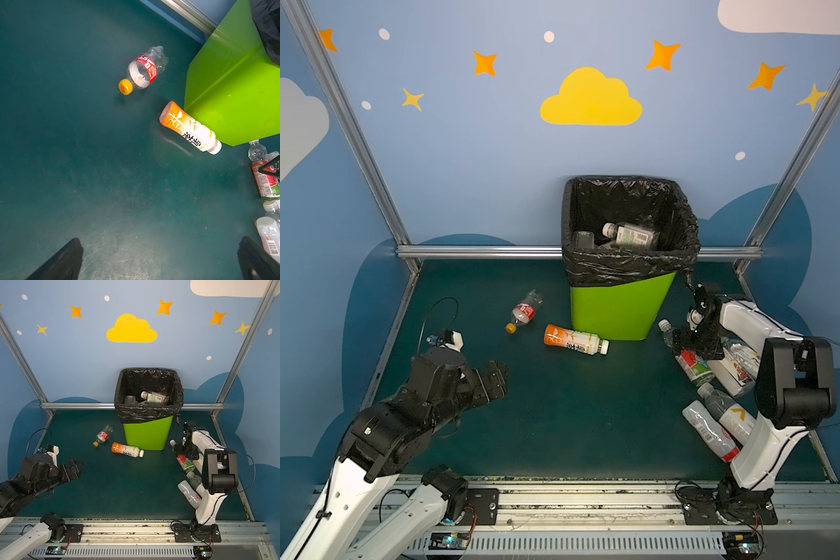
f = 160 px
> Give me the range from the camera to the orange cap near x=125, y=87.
0.358 m
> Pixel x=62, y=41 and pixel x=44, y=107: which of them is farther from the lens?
pixel x=62, y=41
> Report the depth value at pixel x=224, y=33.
0.357 m
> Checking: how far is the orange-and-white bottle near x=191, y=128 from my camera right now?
0.371 m
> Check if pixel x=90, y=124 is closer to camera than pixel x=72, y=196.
no
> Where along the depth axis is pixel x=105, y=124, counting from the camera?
0.356 m
